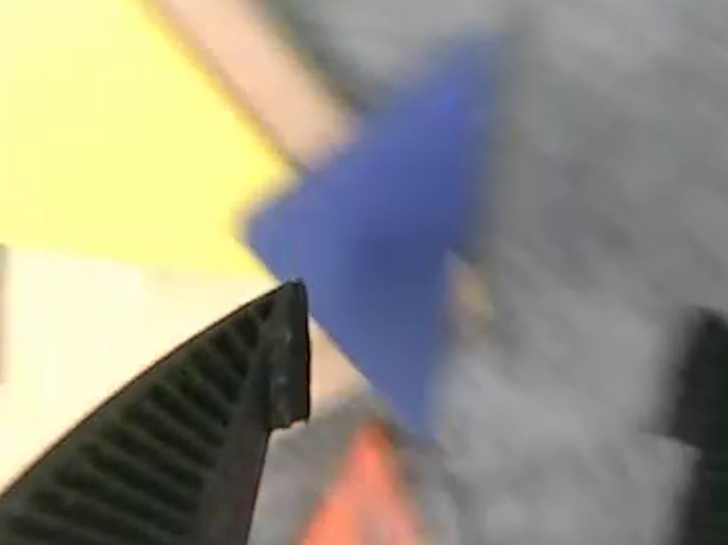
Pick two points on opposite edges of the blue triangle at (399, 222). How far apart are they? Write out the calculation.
Actual size ≈ 3.0 cm
Endpoints: (281, 196), (471, 238)
Size in the image = sqrt((471 - 281)^2 + (238 - 196)^2) = 195 px
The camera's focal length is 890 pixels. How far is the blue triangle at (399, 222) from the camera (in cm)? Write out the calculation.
Distance from the camera = focal length * actual size / size in the image = 890 * 3.0 / 195 = 13.7 cm
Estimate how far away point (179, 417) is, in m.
0.10
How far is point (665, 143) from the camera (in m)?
0.15
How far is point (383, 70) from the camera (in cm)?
14.2
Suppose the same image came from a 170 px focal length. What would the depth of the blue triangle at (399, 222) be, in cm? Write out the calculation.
Distance from the camera = focal length * actual size / size in the image = 170 * 3.0 / 195 = 2.6 cm
